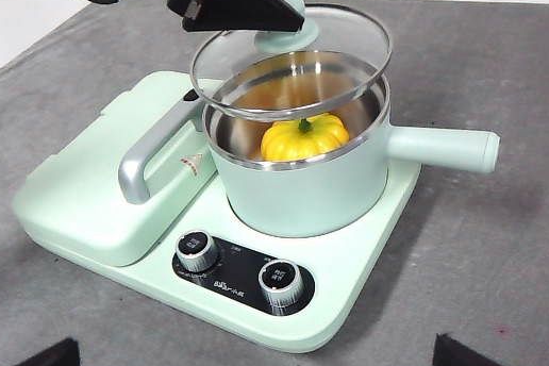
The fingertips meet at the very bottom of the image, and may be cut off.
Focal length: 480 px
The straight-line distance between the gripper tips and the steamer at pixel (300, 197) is 10.5 inches.
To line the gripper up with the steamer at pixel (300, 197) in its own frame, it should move 1.4 inches right and 1.4 inches down.
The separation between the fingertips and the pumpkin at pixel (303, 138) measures 13.0 inches.
